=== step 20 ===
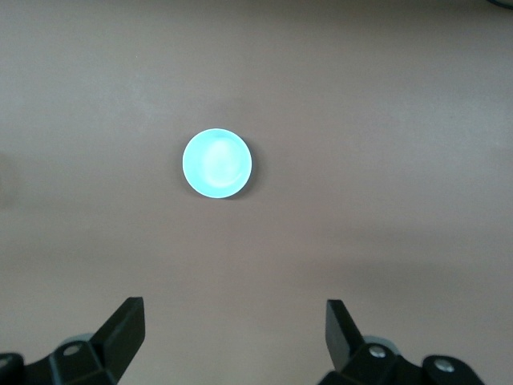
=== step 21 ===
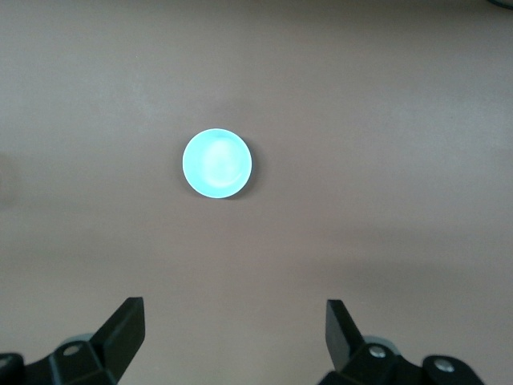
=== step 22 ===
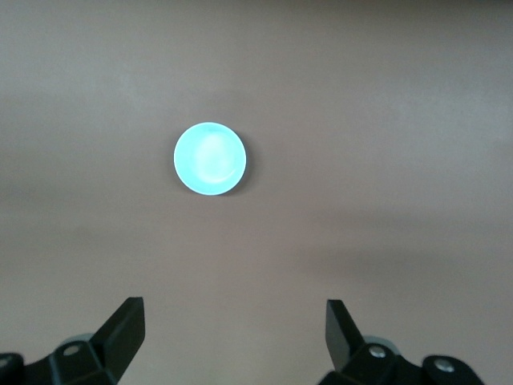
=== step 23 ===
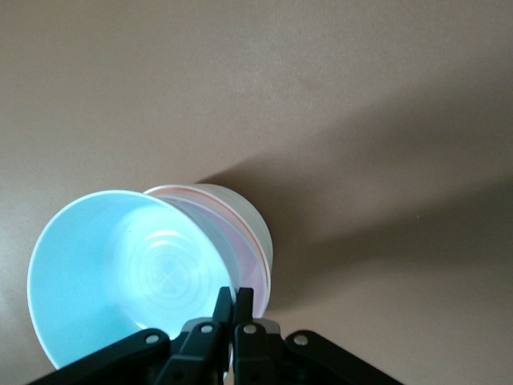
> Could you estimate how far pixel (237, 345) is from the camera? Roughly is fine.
11 cm
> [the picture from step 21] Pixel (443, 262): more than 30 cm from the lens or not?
Yep
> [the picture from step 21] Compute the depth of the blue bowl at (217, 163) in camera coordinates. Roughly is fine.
58 cm
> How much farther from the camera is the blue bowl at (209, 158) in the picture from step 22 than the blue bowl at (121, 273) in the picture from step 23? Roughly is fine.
35 cm
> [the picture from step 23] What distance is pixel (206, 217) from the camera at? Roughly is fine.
18 cm
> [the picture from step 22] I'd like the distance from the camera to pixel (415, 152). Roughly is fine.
55 cm
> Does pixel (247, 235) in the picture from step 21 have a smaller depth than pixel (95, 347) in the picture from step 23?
Nope
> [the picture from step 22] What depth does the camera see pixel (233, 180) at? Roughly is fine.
54 cm
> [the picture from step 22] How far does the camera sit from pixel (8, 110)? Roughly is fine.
55 cm
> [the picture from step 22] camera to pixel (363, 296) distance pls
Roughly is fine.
60 cm
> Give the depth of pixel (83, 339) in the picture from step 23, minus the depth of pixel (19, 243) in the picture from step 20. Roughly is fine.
-44 cm
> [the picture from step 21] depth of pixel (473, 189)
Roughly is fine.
58 cm
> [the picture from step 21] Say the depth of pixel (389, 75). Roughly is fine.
55 cm
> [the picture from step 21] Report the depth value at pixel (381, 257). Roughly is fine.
60 cm
